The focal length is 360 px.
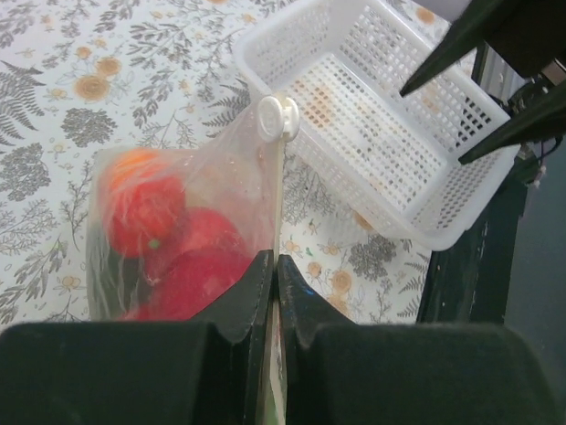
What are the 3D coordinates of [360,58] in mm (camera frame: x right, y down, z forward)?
(126, -250, 588)

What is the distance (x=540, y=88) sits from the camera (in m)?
0.51

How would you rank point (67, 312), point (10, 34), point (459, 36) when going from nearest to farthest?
point (459, 36), point (67, 312), point (10, 34)

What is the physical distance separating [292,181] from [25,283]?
1.100 feet

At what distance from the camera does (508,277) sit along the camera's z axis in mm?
539

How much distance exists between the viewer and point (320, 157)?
435 mm

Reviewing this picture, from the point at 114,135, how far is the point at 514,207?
2.037 feet

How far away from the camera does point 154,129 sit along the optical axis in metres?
0.47

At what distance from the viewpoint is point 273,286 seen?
0.12m

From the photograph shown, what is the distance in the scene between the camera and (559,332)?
53.1 centimetres

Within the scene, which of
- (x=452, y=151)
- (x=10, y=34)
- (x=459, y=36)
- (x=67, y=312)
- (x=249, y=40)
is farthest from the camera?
(x=452, y=151)

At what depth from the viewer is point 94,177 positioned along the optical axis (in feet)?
1.39

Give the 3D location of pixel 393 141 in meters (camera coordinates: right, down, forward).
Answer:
(0.176, -0.113, 0.571)

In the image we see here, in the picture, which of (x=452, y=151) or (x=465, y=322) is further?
(x=452, y=151)

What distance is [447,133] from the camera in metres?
0.57

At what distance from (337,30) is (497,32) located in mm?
393

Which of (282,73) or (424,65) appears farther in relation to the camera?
(282,73)

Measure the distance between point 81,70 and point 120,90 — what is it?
0.187ft

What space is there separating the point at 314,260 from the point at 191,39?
1.226ft

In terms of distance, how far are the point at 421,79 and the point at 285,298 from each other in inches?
6.60

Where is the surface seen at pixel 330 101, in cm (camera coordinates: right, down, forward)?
(7.5, -17.4, 56.6)

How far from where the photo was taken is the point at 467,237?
1.794 ft
